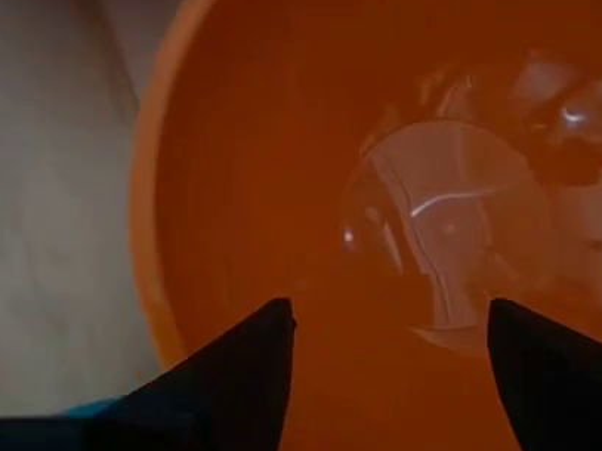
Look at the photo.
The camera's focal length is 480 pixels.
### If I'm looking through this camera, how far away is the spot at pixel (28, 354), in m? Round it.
0.22 m.

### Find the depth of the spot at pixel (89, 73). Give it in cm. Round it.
23 cm.

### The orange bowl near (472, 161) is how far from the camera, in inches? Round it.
8 in.

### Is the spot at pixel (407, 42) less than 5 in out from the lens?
No.

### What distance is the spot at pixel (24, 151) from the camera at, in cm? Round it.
23 cm.

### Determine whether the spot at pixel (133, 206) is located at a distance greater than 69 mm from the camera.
Yes.

